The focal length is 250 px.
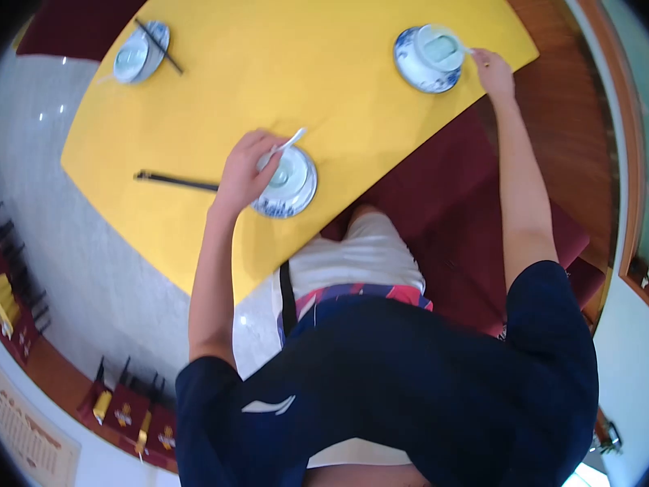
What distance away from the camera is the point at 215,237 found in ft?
1.163

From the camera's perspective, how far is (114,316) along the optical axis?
1.464 meters

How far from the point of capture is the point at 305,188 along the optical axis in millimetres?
519

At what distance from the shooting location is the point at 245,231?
1.892ft

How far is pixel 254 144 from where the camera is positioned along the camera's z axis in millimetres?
336

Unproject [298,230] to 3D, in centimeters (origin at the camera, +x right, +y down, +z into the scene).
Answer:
(-6.1, -3.2, 58.7)

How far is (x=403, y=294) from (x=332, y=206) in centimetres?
25.0

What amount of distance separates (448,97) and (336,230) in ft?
1.807

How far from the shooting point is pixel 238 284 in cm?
66.2

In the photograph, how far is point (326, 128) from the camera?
0.478m

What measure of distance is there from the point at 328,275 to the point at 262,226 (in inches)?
7.57

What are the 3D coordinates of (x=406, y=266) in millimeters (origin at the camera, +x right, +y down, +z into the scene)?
(211, 58, 614)

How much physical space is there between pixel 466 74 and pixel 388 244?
0.506 meters

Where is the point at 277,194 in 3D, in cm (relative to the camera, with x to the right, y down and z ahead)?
(-10.3, -10.6, 53.2)

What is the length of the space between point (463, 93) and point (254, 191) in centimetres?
52.5

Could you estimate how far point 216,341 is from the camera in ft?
1.148

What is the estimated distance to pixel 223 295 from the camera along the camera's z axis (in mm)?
375

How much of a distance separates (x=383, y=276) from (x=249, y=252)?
331mm
